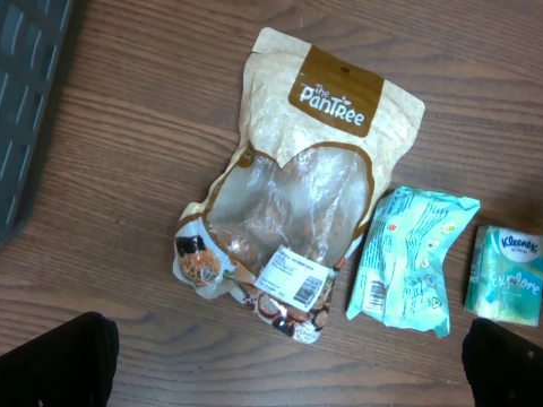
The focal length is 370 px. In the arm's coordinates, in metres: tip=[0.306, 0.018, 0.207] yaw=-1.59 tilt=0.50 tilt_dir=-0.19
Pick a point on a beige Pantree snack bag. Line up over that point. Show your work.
Beige Pantree snack bag: pixel (267, 237)
Going straight down, the gripper lands at: (262, 258)
Offset right in the picture ≈ 0.003 m
Offset up in the picture ≈ 0.016 m
Picture right, in the arm's axes = (cos(yaw), sin(yaw)) = (cos(-1.59), sin(-1.59)) = (-0.019, -1.000)
Picture up, in the arm's axes = (-sin(yaw), cos(yaw)) = (1.000, -0.019)
Move = offset right × picture right + offset up × picture up = 0.003 × (-0.019, -1.000) + 0.016 × (1.000, -0.019) = (0.016, -0.003) m
New position = tip + move = (0.306, 0.018) + (0.016, -0.003) = (0.322, 0.015) m
Length of the move = √(0.016² + (-0.003)²) = 0.016 m
Lined up to begin with (within 0.02 m)? 0.016 < 0.02, so yes
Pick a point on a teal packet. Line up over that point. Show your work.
Teal packet: pixel (423, 218)
Going straight down, the gripper lands at: (262, 258)
Offset right in the picture ≈ 0.124 m
Offset up in the picture ≈ 0.031 m
Picture right, in the arm's axes = (cos(yaw), sin(yaw)) = (cos(-1.59), sin(-1.59)) = (-0.019, -1.000)
Picture up, in the arm's axes = (-sin(yaw), cos(yaw)) = (1.000, -0.019)
Move = offset right × picture right + offset up × picture up = 0.124 × (-0.019, -1.000) + 0.031 × (1.000, -0.019) = (0.029, -0.125) m
New position = tip + move = (0.306, 0.018) + (0.029, -0.125) = (0.335, -0.107) m
Length of the move = √(0.029² + (-0.125)²) = 0.128 m
Lined up to begin with (within 0.02 m)? 0.128 ≥ 0.02, so no
